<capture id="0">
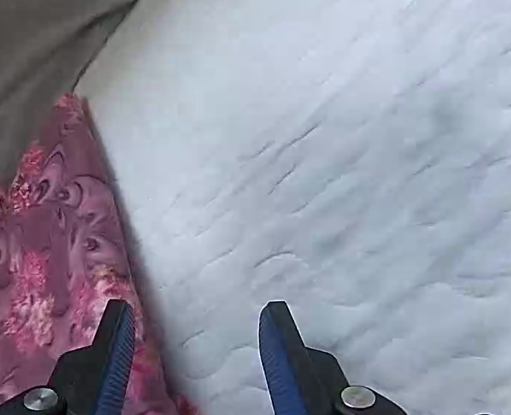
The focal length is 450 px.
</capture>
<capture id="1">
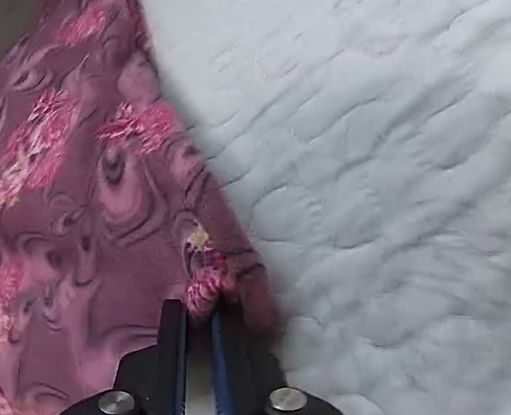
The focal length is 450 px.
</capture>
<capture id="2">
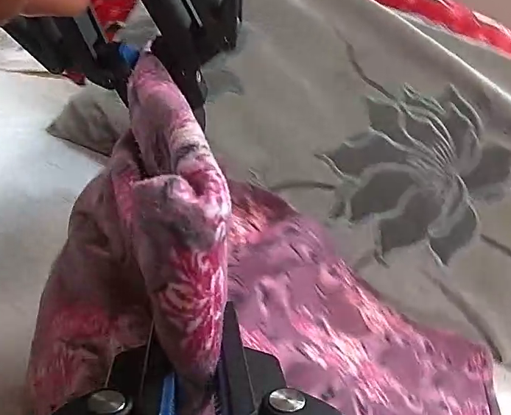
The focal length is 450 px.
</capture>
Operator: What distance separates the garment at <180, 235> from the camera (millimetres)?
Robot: 89 mm.
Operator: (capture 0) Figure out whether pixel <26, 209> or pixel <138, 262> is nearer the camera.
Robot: Pixel <138, 262>.
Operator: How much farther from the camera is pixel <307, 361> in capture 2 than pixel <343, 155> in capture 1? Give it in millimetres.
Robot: 120 mm.
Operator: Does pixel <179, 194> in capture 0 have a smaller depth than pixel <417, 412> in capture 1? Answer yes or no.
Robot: No.
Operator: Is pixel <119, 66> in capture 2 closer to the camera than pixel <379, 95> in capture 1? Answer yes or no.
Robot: No.
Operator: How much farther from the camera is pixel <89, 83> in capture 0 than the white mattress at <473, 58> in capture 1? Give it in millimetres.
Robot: 150 mm.
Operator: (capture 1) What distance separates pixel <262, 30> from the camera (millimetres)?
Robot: 155 mm.
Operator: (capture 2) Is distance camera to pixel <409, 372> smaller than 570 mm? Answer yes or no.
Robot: Yes.
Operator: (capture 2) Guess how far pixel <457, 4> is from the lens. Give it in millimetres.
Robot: 452 mm.
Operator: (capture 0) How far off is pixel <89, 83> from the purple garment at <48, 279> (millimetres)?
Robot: 127 mm.
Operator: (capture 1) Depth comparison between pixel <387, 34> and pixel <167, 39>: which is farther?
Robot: Pixel <167, 39>.
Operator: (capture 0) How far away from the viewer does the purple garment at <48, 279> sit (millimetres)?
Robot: 193 mm.
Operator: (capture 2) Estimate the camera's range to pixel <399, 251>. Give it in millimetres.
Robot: 383 mm.
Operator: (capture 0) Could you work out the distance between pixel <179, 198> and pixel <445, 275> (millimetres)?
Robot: 107 mm.
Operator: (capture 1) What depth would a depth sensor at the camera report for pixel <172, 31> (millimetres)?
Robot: 190 mm.
